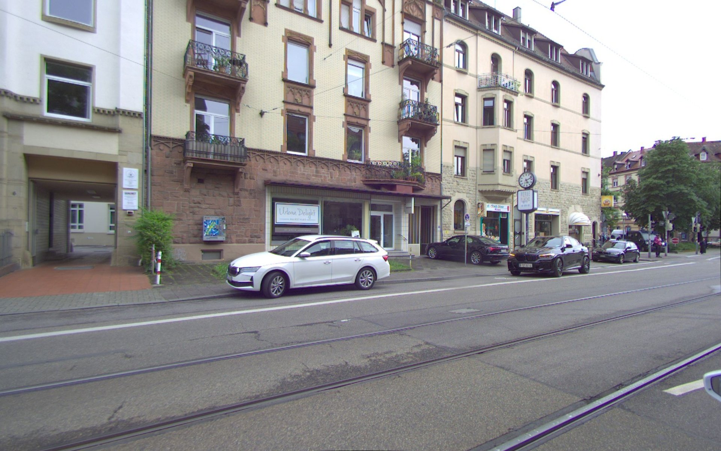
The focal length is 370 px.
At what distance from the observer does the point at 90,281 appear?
9.82 metres

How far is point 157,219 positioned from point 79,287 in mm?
4537

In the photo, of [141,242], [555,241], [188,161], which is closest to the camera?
[141,242]

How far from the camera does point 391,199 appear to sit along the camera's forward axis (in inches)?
885

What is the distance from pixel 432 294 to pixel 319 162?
11948mm

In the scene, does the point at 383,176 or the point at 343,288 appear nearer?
the point at 343,288

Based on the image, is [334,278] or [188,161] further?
[188,161]

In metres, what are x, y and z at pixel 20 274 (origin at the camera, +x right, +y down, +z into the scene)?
(-10.07, 1.30, 10.87)

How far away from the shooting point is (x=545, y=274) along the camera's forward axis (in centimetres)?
1454

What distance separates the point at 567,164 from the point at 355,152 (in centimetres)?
2195

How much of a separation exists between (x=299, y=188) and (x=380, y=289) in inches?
392

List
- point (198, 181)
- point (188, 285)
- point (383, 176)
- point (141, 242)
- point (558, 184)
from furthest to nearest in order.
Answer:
point (558, 184) → point (383, 176) → point (198, 181) → point (141, 242) → point (188, 285)

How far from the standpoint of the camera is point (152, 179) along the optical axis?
15.0m

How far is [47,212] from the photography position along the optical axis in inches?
732

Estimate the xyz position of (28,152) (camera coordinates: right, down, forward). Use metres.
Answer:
(-12.12, -2.63, 13.38)

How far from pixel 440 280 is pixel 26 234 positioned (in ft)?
49.1

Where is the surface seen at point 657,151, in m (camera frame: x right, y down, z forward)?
(36.70, -9.20, 46.10)

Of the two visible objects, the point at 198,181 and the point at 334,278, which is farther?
the point at 198,181

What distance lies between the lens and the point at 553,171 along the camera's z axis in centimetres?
3169

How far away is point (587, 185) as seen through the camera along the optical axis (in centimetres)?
3458

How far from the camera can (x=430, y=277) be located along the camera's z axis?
1334cm

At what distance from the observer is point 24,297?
26.1 ft

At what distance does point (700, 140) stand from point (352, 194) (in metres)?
92.0
